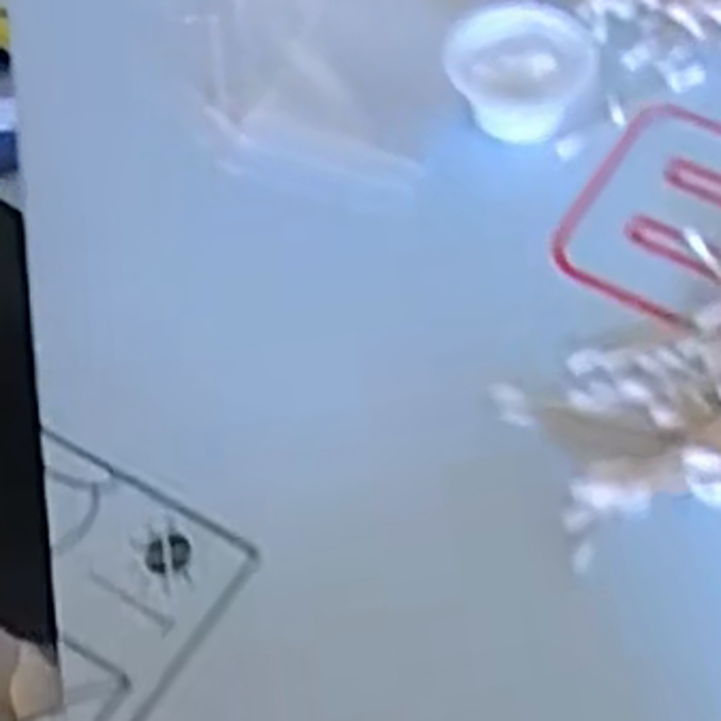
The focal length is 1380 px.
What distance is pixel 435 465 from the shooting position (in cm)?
42.7

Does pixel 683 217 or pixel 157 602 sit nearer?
pixel 157 602

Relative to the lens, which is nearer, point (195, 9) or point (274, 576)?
point (274, 576)

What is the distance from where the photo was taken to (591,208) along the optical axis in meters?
0.481

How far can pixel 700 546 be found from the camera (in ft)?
1.338

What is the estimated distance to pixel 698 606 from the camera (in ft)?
1.321

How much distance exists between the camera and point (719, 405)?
16.56 inches

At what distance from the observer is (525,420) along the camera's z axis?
0.433 m

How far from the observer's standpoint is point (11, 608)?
66.6cm

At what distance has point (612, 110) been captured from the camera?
499 mm

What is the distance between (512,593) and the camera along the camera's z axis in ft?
1.340

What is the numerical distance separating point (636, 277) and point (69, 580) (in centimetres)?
20.6

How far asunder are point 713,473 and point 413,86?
0.187m

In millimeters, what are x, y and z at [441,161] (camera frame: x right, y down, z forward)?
(29, -72, 492)

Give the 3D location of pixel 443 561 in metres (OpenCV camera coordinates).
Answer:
(0.025, 0.058, 0.412)

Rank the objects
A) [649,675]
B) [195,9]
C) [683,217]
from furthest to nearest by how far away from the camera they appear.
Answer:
[195,9]
[683,217]
[649,675]

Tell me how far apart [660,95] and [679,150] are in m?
0.026

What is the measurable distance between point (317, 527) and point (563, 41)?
7.87 inches

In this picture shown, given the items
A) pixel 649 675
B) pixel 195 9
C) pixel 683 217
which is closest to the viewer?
pixel 649 675

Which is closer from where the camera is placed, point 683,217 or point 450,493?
point 450,493

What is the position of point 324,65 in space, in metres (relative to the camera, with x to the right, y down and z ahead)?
(-0.014, -0.114, 0.524)

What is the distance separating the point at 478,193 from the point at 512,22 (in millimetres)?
69

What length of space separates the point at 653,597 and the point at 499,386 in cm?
8.0
